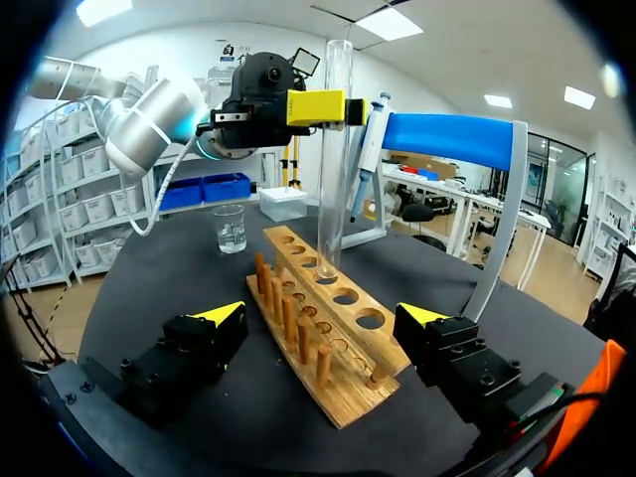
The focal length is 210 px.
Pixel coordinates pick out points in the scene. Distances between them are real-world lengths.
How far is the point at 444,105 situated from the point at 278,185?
4.642 m

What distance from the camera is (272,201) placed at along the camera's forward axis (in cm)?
53.2

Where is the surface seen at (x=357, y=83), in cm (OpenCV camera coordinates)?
(50.9, -216.3, 248.1)

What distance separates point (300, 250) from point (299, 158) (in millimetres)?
2413

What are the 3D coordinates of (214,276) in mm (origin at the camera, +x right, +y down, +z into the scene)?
(-180, 74, 310)

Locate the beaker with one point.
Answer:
(230, 229)

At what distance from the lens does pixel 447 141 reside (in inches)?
8.96

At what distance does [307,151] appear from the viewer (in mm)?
2473

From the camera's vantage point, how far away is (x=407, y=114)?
27.7 cm

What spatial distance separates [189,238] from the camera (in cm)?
43.2

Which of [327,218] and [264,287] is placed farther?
[264,287]

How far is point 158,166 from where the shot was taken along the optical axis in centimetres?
149.7

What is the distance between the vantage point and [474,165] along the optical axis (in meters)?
4.453

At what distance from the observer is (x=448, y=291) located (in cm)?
28.8

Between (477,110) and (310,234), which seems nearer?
(310,234)

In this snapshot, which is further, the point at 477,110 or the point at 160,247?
the point at 477,110

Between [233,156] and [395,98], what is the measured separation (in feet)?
12.167

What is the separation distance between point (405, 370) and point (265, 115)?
27.8 centimetres
